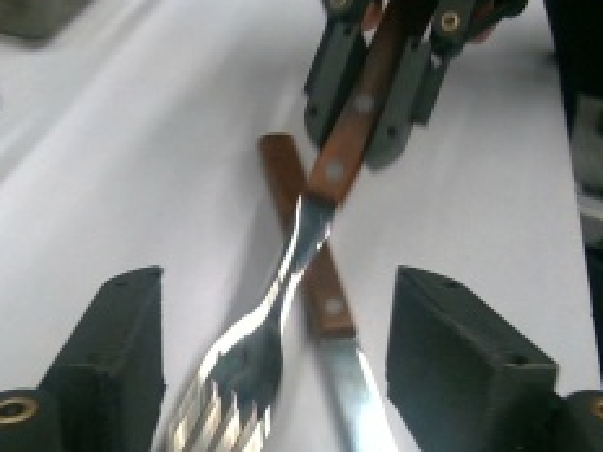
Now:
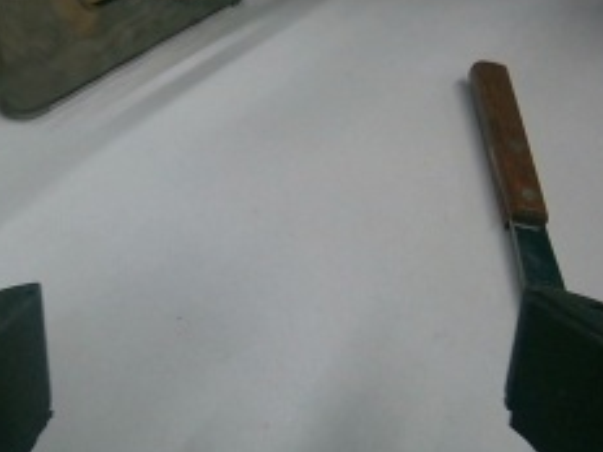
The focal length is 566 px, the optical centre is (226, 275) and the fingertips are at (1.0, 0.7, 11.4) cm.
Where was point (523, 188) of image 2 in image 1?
[327, 300]
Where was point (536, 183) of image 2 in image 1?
[339, 287]
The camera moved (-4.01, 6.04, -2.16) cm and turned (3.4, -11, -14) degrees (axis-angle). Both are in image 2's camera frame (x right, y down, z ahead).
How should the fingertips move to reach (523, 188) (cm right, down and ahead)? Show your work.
Match in image 1: (327, 300)
Lens distortion: small
Corrected for the turn = (327, 300) rotated by (-3.4, 11, 14) degrees = (430, 375)
Disparity in y = 375 - 188 = 187 px
Pixels from centre = 375 - 275 = 100 px
Depth = (focal length · move down - pixels from centre · move ahead) / disparity = (566 · 6.04 - 100 · (-2.16)) / 187 = (3418.64 - (-216)) / 187 = 3634.64 / 187 = 19.4 cm
Right of the camera = (x - centre x) · depth / focal length = (523 - 226) · 19.4 / 566 = 10.2 cm
Down from the camera = (y - centre y) · depth / focal length = (188 - 275) · 19.4 / 566 = -3.0 cm
Offset = (right, down, depth) - fingertips = (10.2, -3.0, 19.4) - (1.0, 0.7, 11.4) = (9.2, -3.7, 8.0) cm
Between the fingers? no
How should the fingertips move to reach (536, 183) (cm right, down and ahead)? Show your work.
Match in image 1: (339, 287)
Lens distortion: small
Corrected for the turn = (339, 287) rotated by (-3.4, 11, 14) degrees = (447, 365)
Disparity in y = 365 - 183 = 182 px
Pixels from centre = 365 - 275 = 90 px
Depth = (focal length · move down - pixels from centre · move ahead) / disparity = (566 · 6.04 - 90 · (-2.16)) / 182 = (3418.64 - (-194.4)) / 182 = 3613.04 / 182 = 19.9 cm
Right of the camera = (x - centre x) · depth / focal length = (536 - 226) · 19.9 / 566 = 10.9 cm
Down from the camera = (y - centre y) · depth / focal length = (183 - 275) · 19.9 / 566 = -3.2 cm
Offset = (right, down, depth) - fingertips = (10.9, -3.2, 19.9) - (1.0, 0.7, 11.4) = (9.9, -3.9, 8.5) cm
Between the fingers? no
